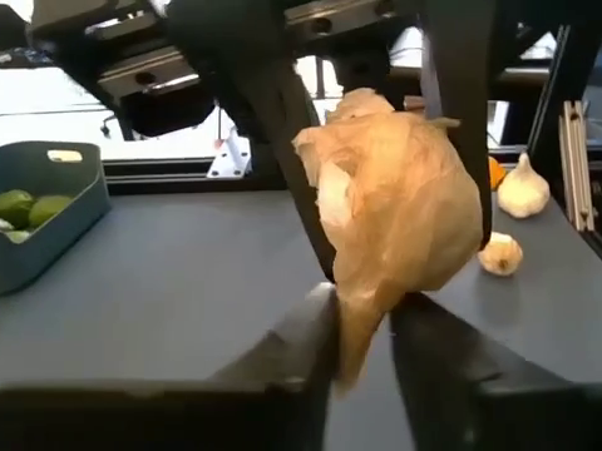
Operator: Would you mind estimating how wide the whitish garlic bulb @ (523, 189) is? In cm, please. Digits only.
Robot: 5.3
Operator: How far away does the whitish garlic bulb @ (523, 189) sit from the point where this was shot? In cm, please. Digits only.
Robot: 45.4
